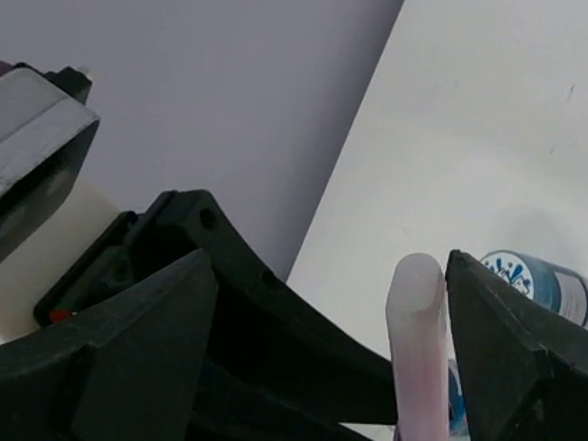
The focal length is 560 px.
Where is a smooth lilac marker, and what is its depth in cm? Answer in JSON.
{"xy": [416, 303], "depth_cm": 14.2}
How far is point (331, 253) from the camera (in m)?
0.702
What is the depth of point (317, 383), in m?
0.201
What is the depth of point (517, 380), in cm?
8.6
